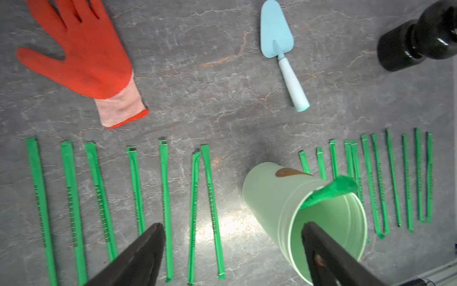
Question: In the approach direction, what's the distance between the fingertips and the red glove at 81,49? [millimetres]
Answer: Around 215 millimetres

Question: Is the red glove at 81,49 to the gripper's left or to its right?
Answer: Left

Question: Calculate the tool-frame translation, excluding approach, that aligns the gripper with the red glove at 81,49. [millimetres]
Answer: 227 millimetres to the left; 94 millimetres up

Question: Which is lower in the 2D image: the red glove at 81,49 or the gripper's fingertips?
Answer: The gripper's fingertips

